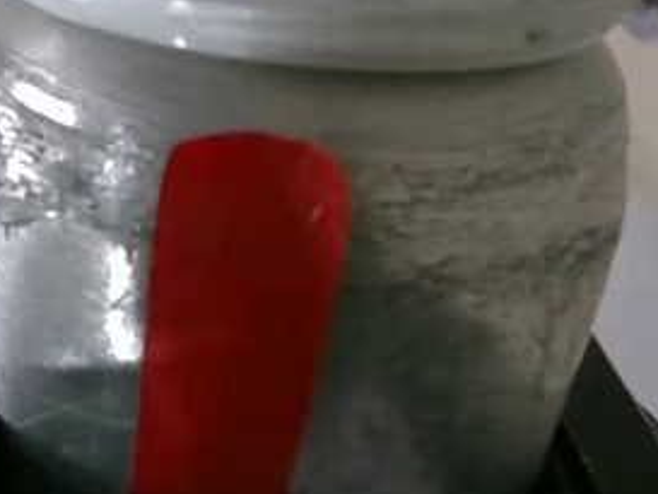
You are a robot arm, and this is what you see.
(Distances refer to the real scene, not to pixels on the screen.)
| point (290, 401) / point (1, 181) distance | 2cm |
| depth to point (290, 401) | 6cm |
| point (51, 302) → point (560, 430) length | 4cm |
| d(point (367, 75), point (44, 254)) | 2cm |
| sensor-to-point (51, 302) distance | 6cm |
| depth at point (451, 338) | 6cm |
